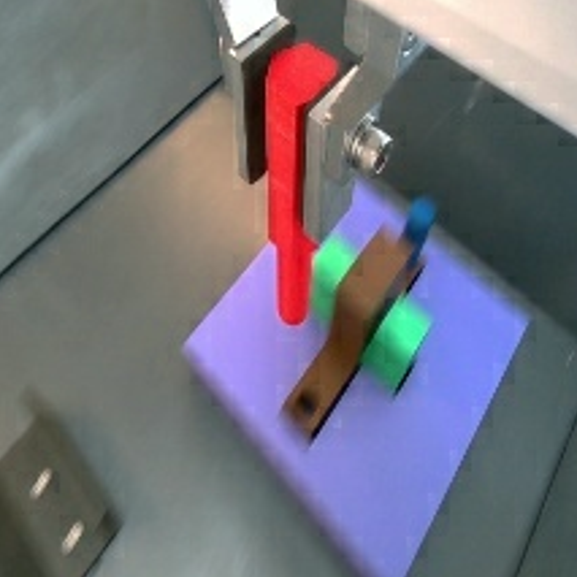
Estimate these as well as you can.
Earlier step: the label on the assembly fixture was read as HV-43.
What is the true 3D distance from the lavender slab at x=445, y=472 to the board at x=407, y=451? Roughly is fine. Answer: Somewhere around 32 millimeters.
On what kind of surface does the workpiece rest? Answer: A flat grey surface
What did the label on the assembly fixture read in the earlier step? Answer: The label on the assembly fixture read HV-43.
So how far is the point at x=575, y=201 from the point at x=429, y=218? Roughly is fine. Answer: Estimated: 146 millimeters.
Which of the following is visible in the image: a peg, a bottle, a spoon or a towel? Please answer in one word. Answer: Peg
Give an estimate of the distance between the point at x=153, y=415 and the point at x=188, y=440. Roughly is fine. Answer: Best guess: 41 millimeters.
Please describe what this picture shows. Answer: A metal gripper holds a red peg-like object above a purple board on which a brown bar, green cylindrical parts and a blue peg are mounted.
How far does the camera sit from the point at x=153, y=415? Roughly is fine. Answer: The depth is 412 millimeters.
